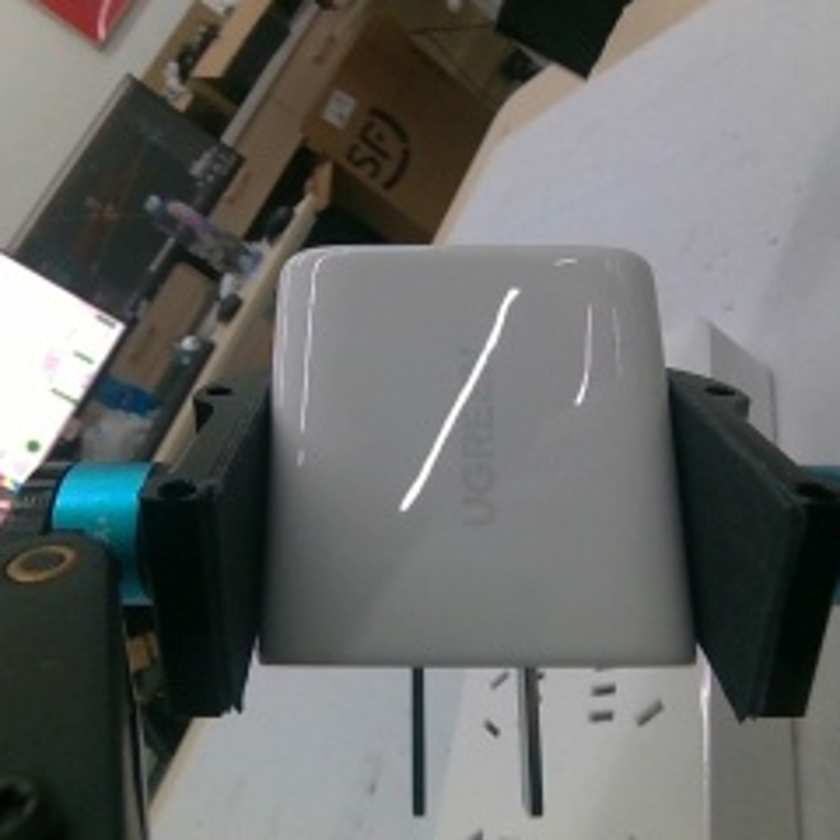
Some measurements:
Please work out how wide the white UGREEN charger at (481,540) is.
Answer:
About 4.1 cm.
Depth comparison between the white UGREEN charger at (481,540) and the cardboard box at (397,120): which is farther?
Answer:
The cardboard box.
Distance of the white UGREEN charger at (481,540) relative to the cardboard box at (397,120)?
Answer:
About 270.5 cm.
